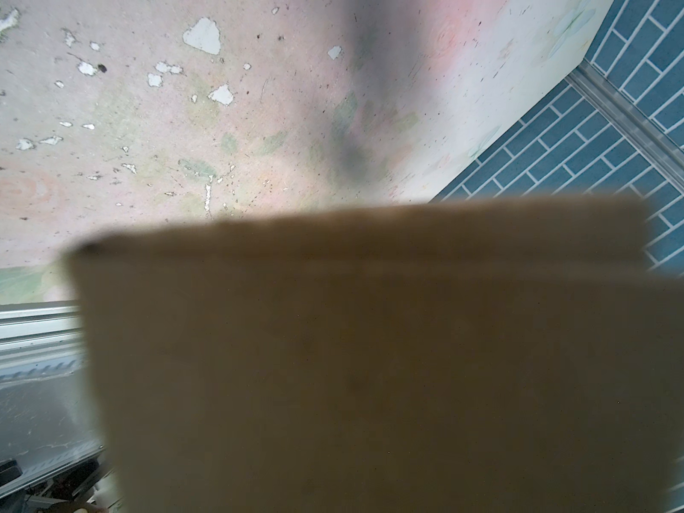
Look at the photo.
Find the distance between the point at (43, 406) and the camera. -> Its depth is about 38.1 centimeters.
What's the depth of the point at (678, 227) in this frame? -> Estimated at 57.2 centimeters.
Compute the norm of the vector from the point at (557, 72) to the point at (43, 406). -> Straight line: 99.5 centimeters.
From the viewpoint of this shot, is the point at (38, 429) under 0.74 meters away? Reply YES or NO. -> YES
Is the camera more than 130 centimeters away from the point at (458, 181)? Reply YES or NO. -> NO
